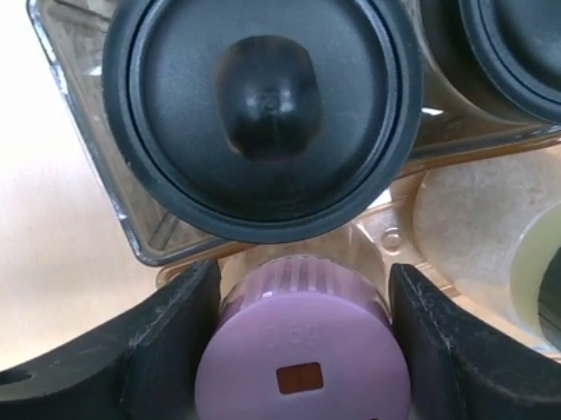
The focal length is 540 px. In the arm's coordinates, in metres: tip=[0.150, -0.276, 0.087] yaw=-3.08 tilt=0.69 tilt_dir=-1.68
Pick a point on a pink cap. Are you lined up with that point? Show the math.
Pink cap: at (303, 364)
Where the gripper would land, going straight down: (305, 275)
Gap right in the image ≈ -0.005 m
Gap up in the image ≈ -0.005 m
Image right, in the arm's axes = (cos(yaw), sin(yaw)) = (cos(-3.08), sin(-3.08)) = (-0.998, -0.062)
Image up, in the arm's axes = (-sin(yaw), cos(yaw)) = (0.062, -0.998)
Move = gap right * image right + gap up * image up = -0.005 * (-0.998, -0.062) + (-0.005) * (0.062, -0.998) = (0.005, 0.005) m
Goal = tip + move = (0.150, -0.276) + (0.005, 0.005) = (0.155, -0.271) m
Length of the move = sqrt(0.005^2 + 0.005^2) = 0.007 m
Lined up (within 0.02 m)? 0.007 < 0.02, so yes
